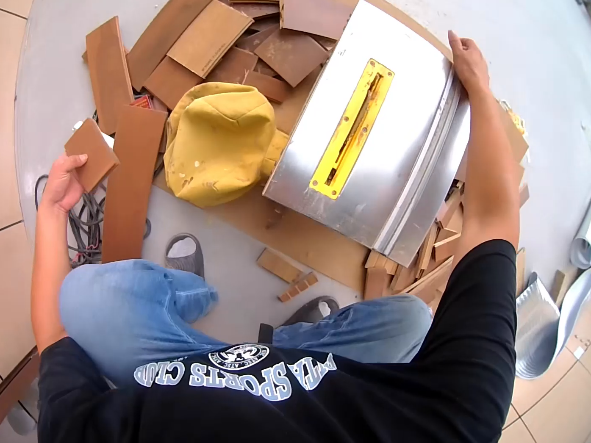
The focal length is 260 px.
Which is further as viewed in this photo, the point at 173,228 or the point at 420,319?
the point at 173,228

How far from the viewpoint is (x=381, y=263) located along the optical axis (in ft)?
2.466

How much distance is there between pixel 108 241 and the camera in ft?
1.922

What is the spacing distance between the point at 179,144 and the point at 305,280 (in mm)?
498

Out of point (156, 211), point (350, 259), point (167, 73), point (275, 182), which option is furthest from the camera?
point (350, 259)

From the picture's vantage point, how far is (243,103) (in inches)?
17.86

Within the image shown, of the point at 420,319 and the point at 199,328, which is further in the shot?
the point at 199,328

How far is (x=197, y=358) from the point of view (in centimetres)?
28.7

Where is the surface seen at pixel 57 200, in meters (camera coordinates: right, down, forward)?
(-0.398, -0.040, 0.307)

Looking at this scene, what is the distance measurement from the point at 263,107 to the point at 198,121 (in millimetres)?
151

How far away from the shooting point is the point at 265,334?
48.6cm

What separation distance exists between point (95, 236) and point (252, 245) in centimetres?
49.5

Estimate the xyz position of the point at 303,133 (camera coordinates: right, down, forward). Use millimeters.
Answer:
(15, -132, 379)

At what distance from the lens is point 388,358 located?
407 mm

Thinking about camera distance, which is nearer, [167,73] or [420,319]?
[420,319]

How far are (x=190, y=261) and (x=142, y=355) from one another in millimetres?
384

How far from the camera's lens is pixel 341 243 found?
730 millimetres

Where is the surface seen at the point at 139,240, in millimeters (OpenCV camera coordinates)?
(-424, 51, 627)

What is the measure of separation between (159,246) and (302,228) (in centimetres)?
41.7

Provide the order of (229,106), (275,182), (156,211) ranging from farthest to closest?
(156,211) > (229,106) > (275,182)

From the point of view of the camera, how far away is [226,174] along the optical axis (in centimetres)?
51.0

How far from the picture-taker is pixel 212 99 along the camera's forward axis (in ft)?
1.542

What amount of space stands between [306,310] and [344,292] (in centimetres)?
13.1
